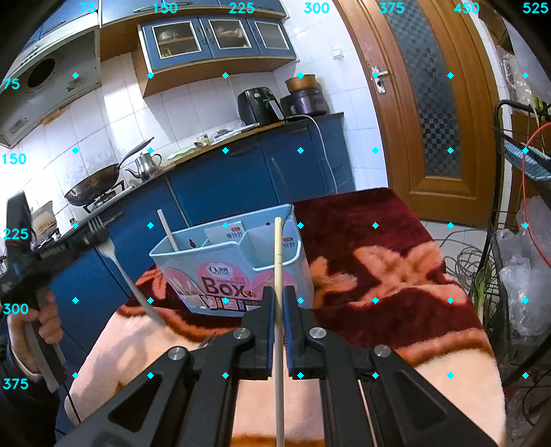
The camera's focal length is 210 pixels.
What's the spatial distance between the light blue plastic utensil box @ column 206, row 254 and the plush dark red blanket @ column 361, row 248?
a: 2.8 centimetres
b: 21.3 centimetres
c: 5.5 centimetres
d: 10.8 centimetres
b
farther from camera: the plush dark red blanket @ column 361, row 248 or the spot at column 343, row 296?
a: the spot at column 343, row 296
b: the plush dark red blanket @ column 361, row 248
b
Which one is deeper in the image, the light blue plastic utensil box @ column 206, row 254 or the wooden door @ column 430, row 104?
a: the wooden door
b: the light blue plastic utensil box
a
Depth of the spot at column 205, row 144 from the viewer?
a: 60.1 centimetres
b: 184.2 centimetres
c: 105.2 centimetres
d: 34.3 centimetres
c
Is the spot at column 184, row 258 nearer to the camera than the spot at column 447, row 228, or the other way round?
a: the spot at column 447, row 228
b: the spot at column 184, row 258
b
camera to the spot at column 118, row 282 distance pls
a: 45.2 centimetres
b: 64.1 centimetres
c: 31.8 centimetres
b
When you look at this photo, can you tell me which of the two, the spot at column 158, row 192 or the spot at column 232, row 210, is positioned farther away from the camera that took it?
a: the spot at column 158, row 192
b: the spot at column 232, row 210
b
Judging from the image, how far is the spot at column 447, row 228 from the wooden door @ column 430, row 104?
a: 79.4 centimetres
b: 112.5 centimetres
a
